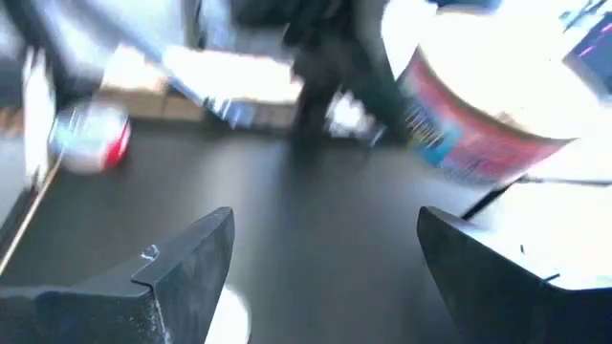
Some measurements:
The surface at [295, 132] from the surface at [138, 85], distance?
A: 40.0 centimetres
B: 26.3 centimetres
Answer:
B
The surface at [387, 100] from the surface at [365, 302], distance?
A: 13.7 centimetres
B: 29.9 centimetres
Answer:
B
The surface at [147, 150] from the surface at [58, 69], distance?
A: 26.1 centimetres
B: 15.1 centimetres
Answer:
B
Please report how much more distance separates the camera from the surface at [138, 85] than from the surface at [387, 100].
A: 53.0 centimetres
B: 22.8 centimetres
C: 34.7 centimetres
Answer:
C
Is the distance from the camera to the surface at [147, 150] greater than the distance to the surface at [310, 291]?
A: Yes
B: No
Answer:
A
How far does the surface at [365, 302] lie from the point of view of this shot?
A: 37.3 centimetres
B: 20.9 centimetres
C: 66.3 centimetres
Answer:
A
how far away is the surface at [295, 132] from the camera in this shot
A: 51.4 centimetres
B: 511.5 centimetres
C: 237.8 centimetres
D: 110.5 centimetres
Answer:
A
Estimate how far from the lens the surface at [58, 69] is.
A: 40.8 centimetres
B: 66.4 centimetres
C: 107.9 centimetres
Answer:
A
